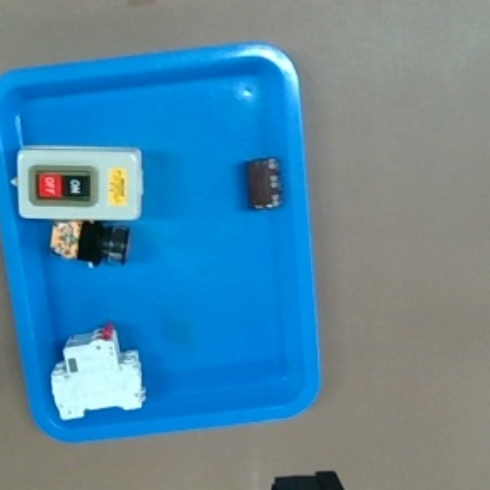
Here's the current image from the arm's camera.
### From where this photo was taken, how far away is the blue tray? [inches] Answer in a sentence.
The distance between the camera and the blue tray comes out to 23.9 inches.

### The blue tray — how wide is it in reality? [inches] Answer in a sentence.
Width-wise, the blue tray comes in at 10.2 inches.

